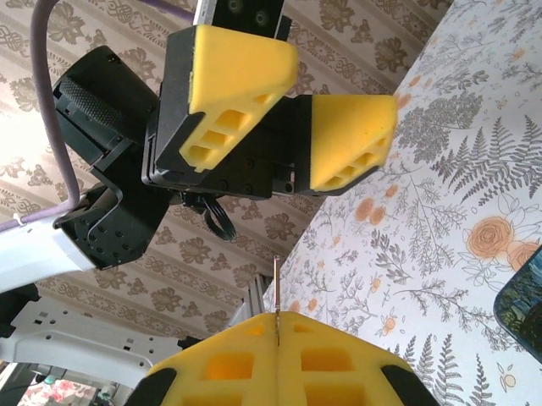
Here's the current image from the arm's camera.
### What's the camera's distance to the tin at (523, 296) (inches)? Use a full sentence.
In camera coordinates, the tin at (523, 296) has a depth of 6.7 inches.

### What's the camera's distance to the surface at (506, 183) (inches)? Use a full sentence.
In camera coordinates, the surface at (506, 183) has a depth of 11.9 inches.

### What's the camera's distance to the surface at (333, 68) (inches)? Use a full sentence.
In camera coordinates, the surface at (333, 68) has a depth of 26.0 inches.

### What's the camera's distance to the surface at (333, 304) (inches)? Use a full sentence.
In camera coordinates, the surface at (333, 304) has a depth of 17.8 inches.

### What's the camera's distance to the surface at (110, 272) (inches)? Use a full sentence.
In camera coordinates, the surface at (110, 272) has a depth of 28.5 inches.

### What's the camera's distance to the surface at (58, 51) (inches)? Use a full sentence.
In camera coordinates, the surface at (58, 51) has a depth of 23.2 inches.

